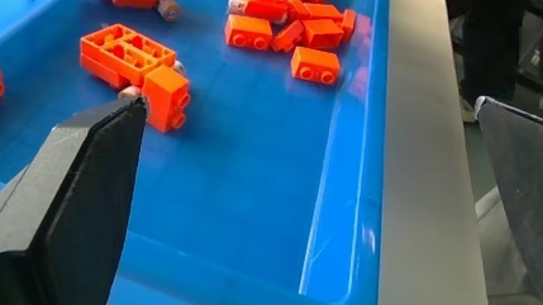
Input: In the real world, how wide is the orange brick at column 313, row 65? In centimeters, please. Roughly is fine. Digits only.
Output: 2
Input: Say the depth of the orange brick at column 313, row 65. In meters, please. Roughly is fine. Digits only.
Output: 0.34
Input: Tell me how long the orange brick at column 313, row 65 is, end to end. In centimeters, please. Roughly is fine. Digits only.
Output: 3
